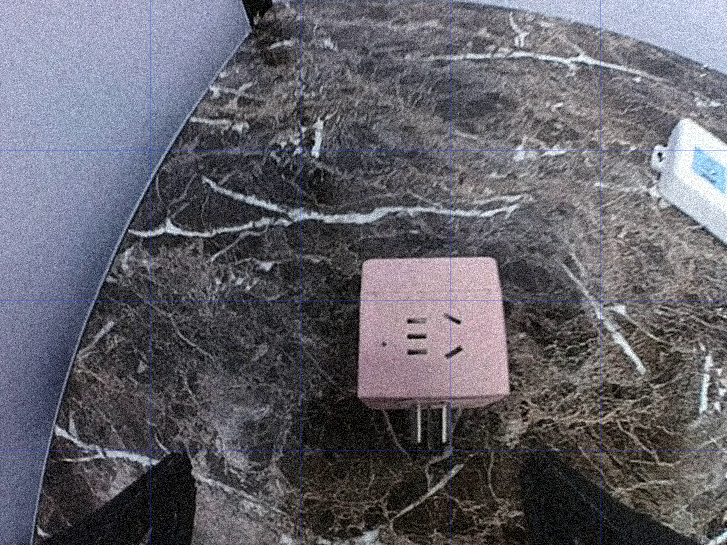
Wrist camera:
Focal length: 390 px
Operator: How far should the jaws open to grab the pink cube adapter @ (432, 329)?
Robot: 2.3 inches
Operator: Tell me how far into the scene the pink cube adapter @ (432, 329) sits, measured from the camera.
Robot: 5.9 inches
